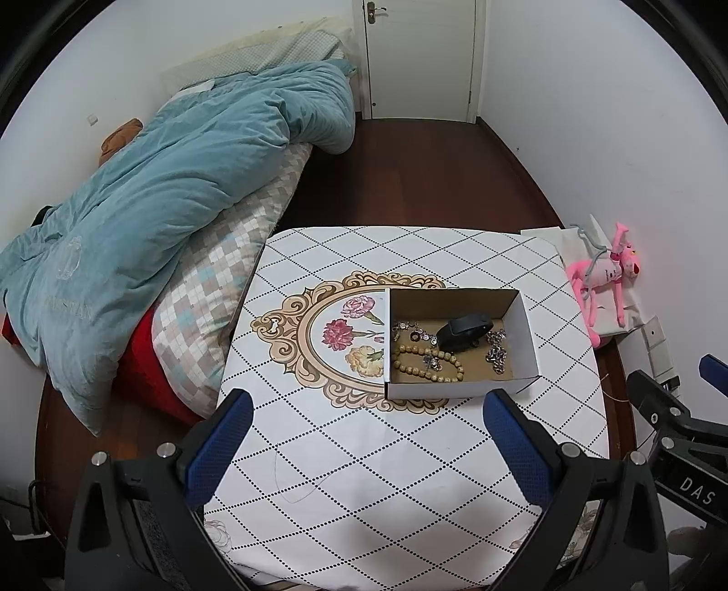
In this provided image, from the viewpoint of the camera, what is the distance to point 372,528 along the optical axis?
0.810ft

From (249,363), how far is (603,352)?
1.111 m

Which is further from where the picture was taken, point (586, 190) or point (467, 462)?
point (586, 190)

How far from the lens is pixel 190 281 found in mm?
406

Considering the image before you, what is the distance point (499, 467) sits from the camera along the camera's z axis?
27.3 cm

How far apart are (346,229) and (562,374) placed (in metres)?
0.437

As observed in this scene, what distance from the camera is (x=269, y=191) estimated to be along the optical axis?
23.10 inches

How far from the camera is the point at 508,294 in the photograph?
1.088 feet

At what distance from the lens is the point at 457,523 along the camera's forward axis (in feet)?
0.795

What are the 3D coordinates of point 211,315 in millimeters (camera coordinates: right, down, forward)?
(-252, 10, 406)

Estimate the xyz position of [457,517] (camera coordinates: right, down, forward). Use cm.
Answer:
(10.5, 24.2, 24.7)

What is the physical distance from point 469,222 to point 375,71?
148.0 centimetres

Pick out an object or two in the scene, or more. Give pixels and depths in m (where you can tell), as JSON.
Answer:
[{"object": "teal duvet", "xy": [159, 200], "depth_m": 0.341}, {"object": "white door", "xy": [419, 55]}, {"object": "wooden bead bracelet", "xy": [410, 359]}, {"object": "silver chain", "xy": [498, 353]}, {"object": "white cardboard box", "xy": [528, 337], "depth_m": 0.296}, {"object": "patterned table", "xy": [364, 455], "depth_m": 0.298}]

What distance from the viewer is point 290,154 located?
0.710 m

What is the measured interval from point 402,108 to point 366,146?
0.656 meters

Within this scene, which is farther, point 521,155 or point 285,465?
point 521,155

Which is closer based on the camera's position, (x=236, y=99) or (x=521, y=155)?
(x=236, y=99)

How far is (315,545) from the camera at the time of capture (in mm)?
236
